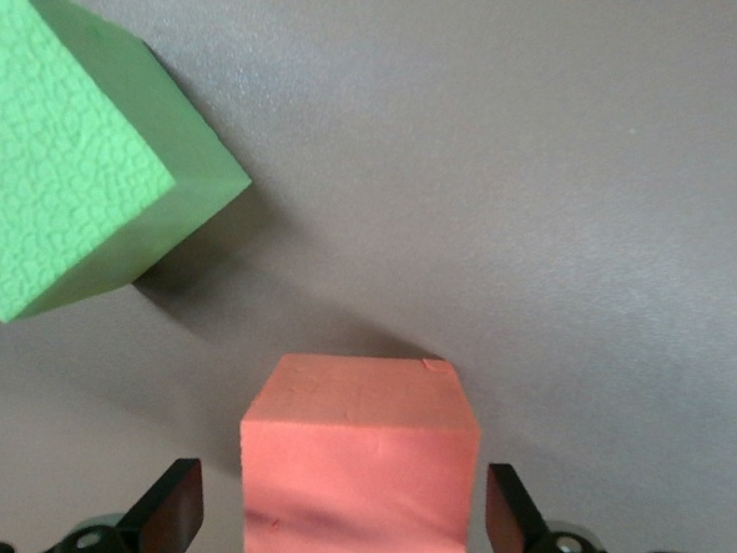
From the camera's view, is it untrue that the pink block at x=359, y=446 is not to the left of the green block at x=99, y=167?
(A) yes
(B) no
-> (B) no
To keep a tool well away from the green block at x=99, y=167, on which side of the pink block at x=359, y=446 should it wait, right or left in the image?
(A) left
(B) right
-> (B) right
